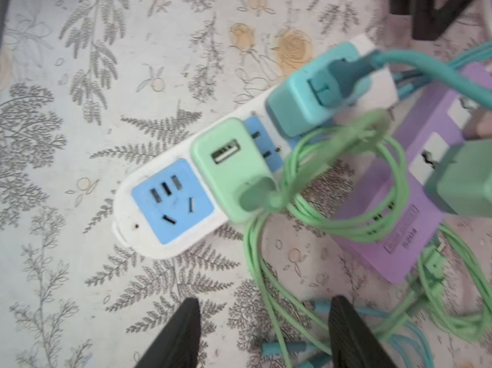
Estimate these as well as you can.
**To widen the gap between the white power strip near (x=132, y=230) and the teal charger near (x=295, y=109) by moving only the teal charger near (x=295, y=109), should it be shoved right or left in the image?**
right

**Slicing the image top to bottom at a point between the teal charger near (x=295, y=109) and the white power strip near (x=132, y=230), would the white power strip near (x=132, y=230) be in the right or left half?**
left

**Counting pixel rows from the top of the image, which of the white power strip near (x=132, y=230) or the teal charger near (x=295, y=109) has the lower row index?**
the teal charger

